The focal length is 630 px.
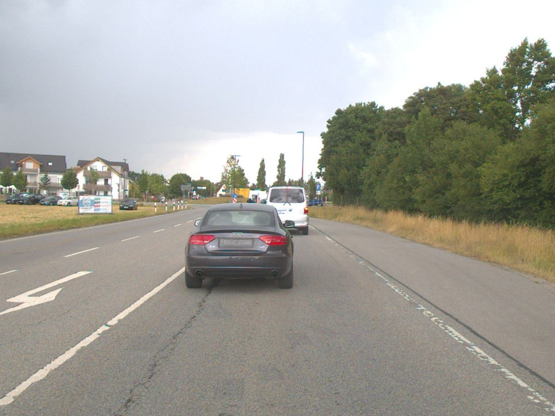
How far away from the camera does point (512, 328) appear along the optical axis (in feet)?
24.9

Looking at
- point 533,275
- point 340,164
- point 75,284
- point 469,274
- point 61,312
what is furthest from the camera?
point 340,164

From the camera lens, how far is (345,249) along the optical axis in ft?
61.7

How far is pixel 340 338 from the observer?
6935 mm

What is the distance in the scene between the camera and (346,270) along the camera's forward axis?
13508mm

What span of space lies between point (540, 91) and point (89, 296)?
40.7 meters

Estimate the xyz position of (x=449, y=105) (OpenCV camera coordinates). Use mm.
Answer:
(17196, -9781, 62345)

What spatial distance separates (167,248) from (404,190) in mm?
26706

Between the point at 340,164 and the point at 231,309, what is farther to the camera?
the point at 340,164

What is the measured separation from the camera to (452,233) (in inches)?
975

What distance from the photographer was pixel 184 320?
26.2ft

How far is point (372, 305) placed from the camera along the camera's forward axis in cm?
918

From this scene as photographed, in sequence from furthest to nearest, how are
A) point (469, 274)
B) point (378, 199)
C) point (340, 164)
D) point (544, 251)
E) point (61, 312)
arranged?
point (340, 164) > point (378, 199) > point (544, 251) > point (469, 274) > point (61, 312)

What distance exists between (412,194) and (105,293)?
1348 inches

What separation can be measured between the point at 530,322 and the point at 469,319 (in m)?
0.77

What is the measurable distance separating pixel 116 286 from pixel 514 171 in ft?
73.8

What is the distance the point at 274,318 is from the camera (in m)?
8.05

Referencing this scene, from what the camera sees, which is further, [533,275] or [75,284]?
[533,275]

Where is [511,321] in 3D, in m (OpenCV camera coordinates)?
(3.02, 1.39, 8.10)

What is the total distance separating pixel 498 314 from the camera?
8.62 metres

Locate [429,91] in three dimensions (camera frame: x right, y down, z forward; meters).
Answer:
(15.49, -11.31, 63.53)

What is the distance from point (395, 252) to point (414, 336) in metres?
11.9

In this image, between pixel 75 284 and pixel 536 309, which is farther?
pixel 75 284
